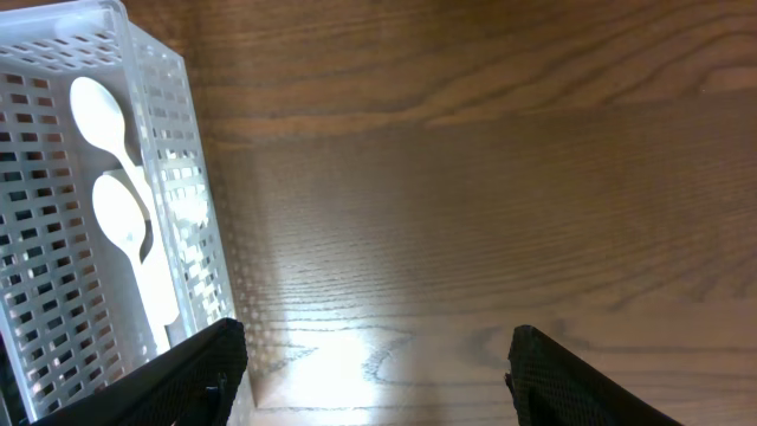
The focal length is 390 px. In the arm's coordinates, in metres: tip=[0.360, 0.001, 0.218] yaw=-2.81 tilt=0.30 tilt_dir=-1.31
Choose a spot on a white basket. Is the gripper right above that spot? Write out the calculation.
White basket: pixel (77, 339)
Spot straight below the gripper: (370, 218)
Gap right in the picture ≈ -0.227 m
Gap up in the picture ≈ -0.091 m
Picture right, in the arm's axes = (cos(yaw), sin(yaw)) = (cos(-2.81), sin(-2.81)) = (-0.946, -0.326)
Picture up, in the arm's axes = (-sin(yaw), cos(yaw)) = (0.326, -0.946)
Move = gap right * picture right + gap up * picture up = -0.227 * (-0.946, -0.326) + (-0.091) * (0.326, -0.946) = (0.185, 0.160) m
New position = tip + move = (0.360, 0.001) + (0.185, 0.160) = (0.545, 0.161) m
Distance to move = sqrt(0.185^2 + 0.160^2) = 0.245 m
Lined up (within 0.02 m)? 0.245 >= 0.02, so no
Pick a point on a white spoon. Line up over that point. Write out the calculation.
White spoon: pixel (114, 202)
Spot straight below the gripper: (370, 218)
Gap right in the picture ≈ -0.205 m
Gap up in the picture ≈ 0.013 m
Picture right, in the arm's axes = (cos(yaw), sin(yaw)) = (cos(-2.81), sin(-2.81)) = (-0.946, -0.326)
Picture up, in the arm's axes = (-sin(yaw), cos(yaw)) = (0.326, -0.946)
Move = gap right * picture right + gap up * picture up = -0.205 * (-0.946, -0.326) + 0.013 * (0.326, -0.946) = (0.198, 0.055) m
New position = tip + move = (0.360, 0.001) + (0.198, 0.055) = (0.558, 0.056) m
Distance to move = sqrt(0.198^2 + 0.055^2) = 0.205 m
Lined up before moving (within 0.02 m)? 0.205 >= 0.02, so no
